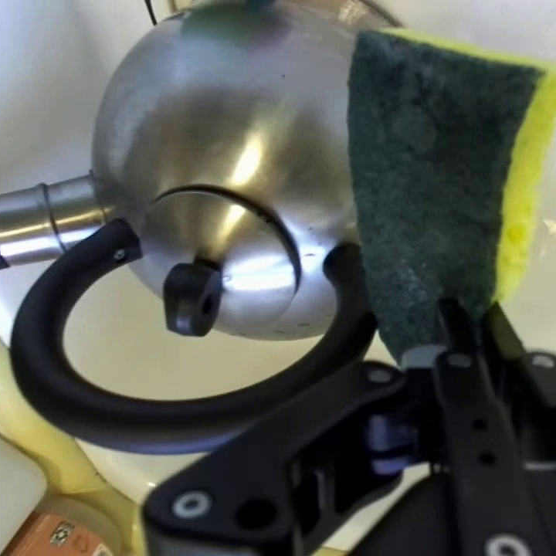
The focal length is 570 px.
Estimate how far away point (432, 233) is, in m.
0.158
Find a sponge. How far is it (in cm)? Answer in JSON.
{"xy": [456, 105], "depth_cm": 13.9}
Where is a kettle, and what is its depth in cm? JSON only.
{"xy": [209, 203], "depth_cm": 23.7}
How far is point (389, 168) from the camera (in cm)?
15.8
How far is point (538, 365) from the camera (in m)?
0.126
